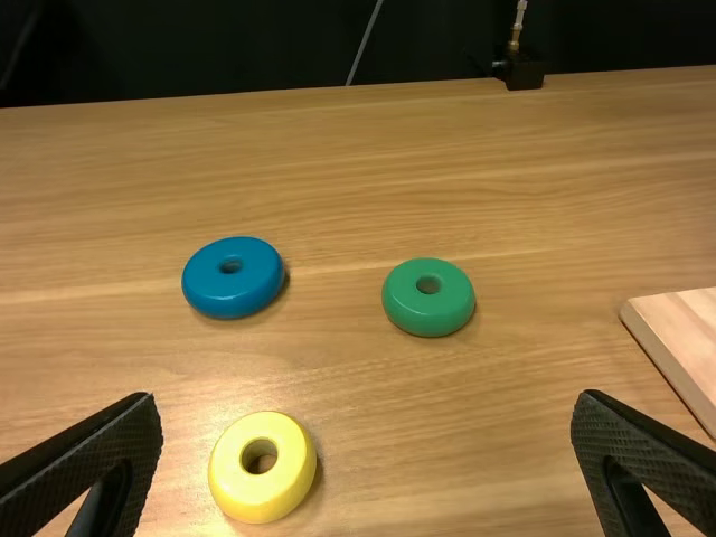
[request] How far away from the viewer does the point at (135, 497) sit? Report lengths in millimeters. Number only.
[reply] 73
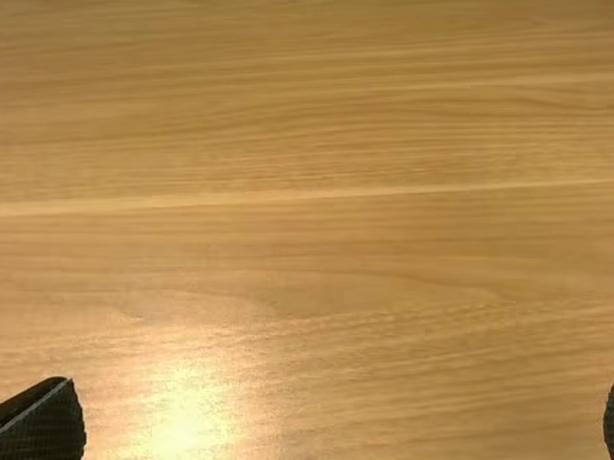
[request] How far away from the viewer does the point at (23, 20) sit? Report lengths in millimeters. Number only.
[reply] 481
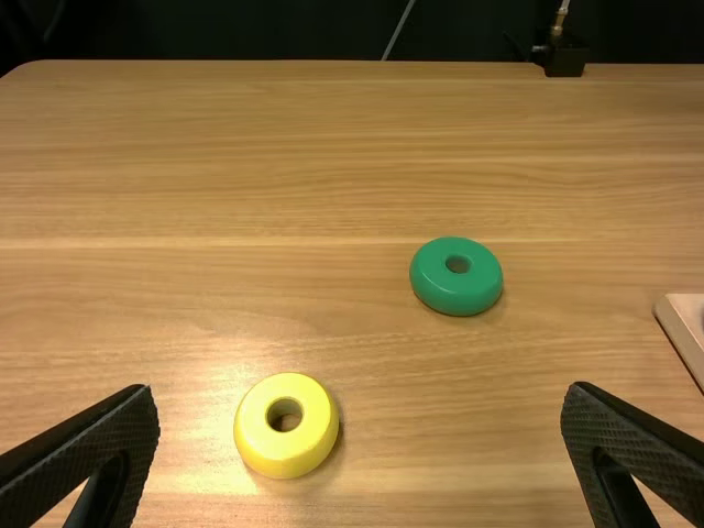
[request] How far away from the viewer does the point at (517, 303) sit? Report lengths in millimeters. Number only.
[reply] 270
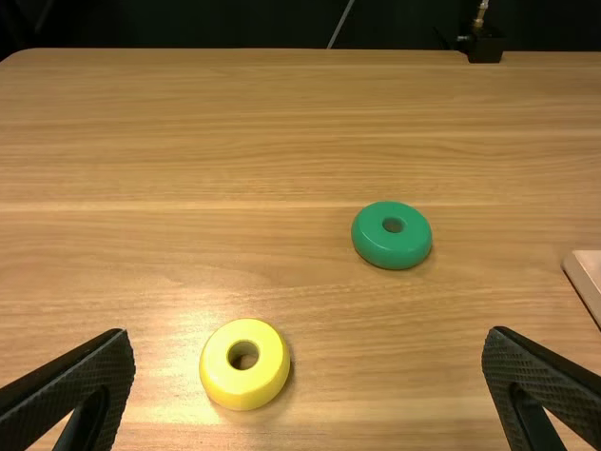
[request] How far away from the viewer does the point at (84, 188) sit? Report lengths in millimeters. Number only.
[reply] 322
